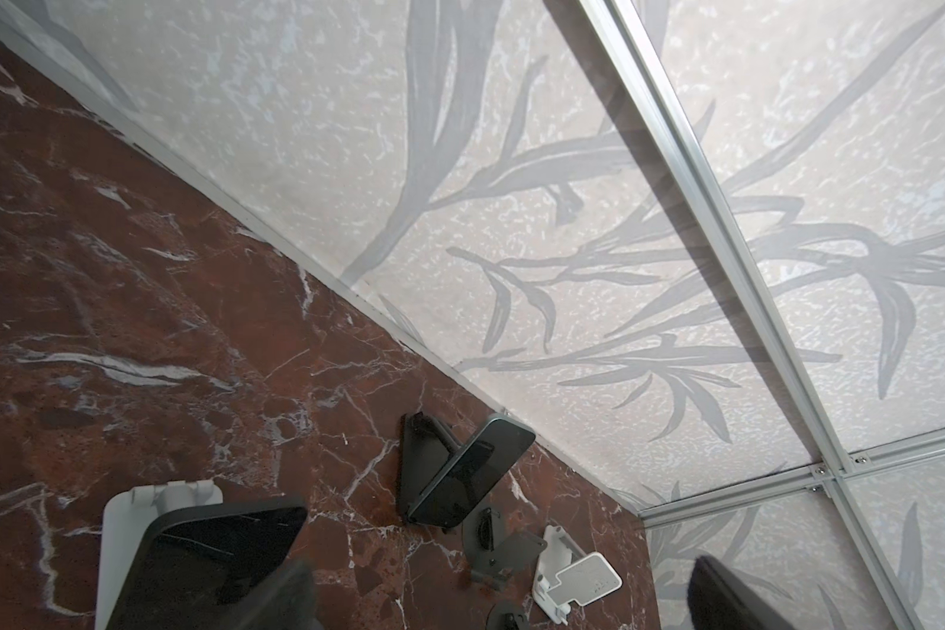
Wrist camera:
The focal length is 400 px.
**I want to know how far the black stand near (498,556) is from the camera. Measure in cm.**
46.1 centimetres.

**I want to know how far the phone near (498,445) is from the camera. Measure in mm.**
402 millimetres.

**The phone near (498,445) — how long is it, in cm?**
14.7 centimetres.

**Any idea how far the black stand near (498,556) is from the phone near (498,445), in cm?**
14.5 centimetres.

